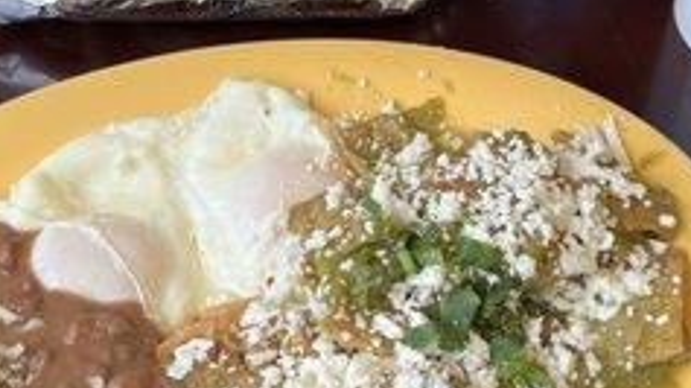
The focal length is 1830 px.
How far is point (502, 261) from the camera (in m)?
0.506
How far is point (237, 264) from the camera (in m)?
0.529
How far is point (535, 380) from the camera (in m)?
0.496
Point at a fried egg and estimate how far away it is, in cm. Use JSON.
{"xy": [173, 199], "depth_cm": 53.9}
